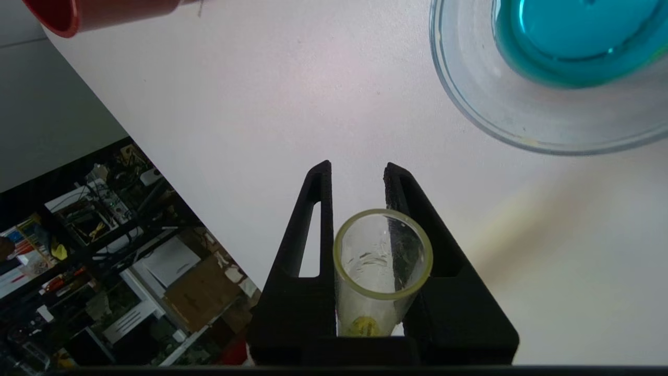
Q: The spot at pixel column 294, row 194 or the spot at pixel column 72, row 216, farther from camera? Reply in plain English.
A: The spot at pixel column 72, row 216, it's more distant.
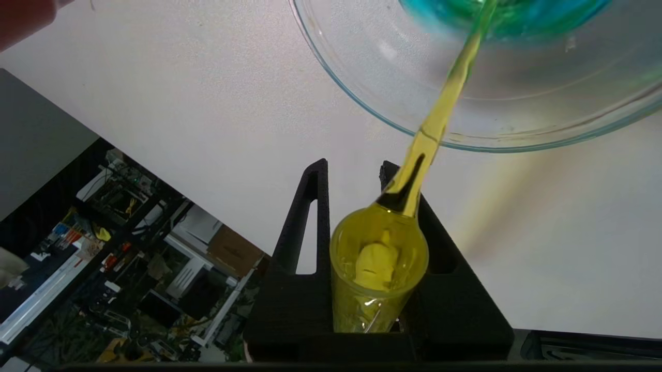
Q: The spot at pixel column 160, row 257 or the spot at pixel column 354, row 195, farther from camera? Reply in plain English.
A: The spot at pixel column 160, row 257, it's more distant.
